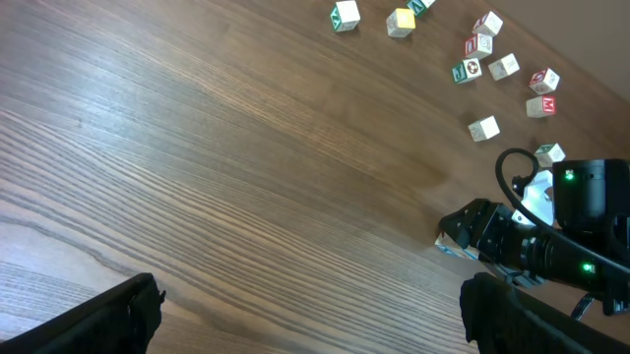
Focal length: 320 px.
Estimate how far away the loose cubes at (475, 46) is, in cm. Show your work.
Actual size ≈ 4.2 cm
Opposite edges: (465, 46), (492, 46)
Size in the image = 492 − 465 = 27 px
Depth = focal length × actual size ÷ size in the image = 320 × 4.2 ÷ 27 = 49.8 cm
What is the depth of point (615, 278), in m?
0.26
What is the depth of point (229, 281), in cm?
40.9
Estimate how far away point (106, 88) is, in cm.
38.5
